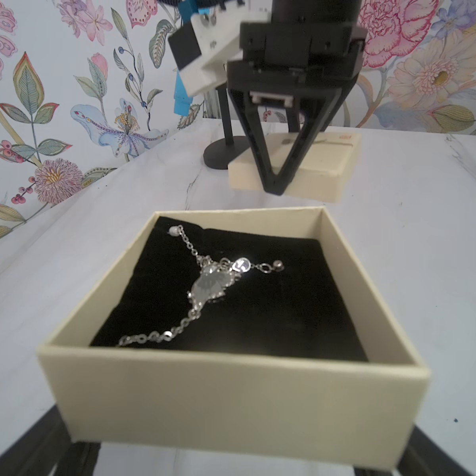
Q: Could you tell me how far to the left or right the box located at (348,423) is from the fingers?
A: My estimate is 0.9 inches right.
